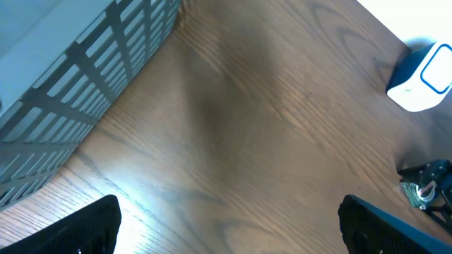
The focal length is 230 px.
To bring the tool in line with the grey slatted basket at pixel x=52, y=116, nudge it left.
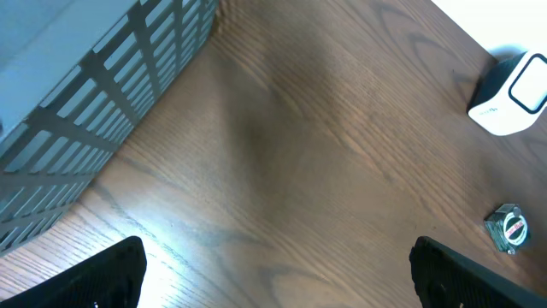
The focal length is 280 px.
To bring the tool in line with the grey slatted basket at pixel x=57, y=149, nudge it left.
